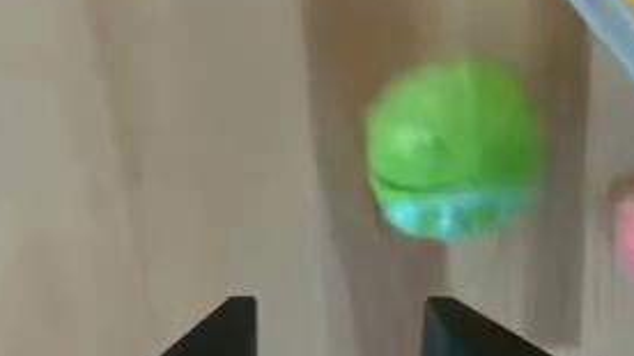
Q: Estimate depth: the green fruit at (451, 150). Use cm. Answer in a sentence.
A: Relative to the camera, the green fruit at (451, 150) sits at a depth of 20.6 cm.
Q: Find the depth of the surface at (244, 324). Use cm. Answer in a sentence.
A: The distance between the lens and the surface at (244, 324) is 9.3 cm.
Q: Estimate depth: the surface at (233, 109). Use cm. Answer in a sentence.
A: The camera sees the surface at (233, 109) at a depth of 25.6 cm.
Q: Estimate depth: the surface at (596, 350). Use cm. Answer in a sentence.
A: From the lens, the surface at (596, 350) is about 26.1 cm away.
